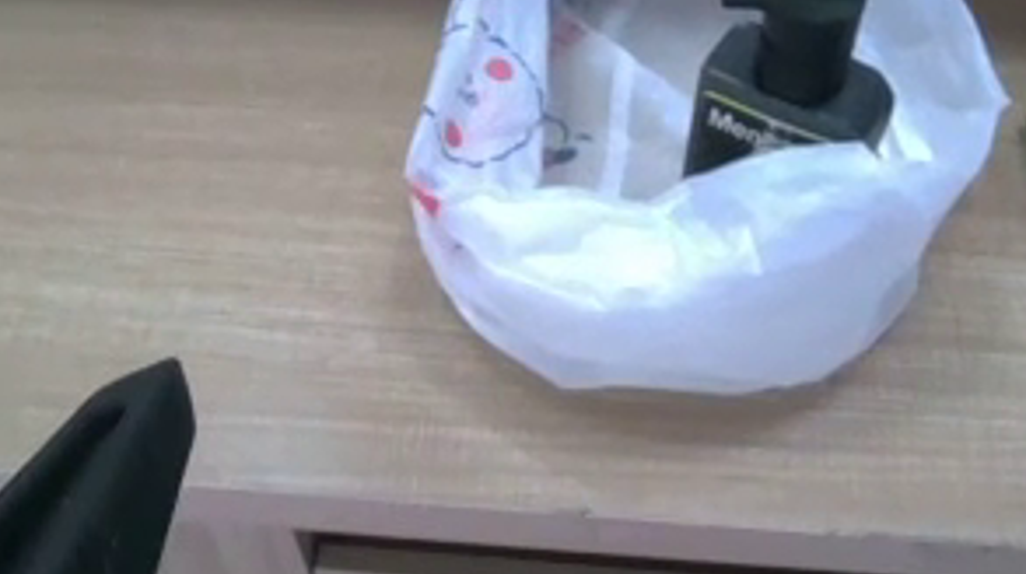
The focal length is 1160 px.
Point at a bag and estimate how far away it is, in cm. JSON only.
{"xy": [716, 281], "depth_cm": 37.8}
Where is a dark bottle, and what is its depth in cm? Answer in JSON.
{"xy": [786, 89], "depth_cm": 38.0}
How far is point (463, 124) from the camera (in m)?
0.443
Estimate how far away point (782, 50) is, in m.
0.370
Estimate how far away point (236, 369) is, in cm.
43.8
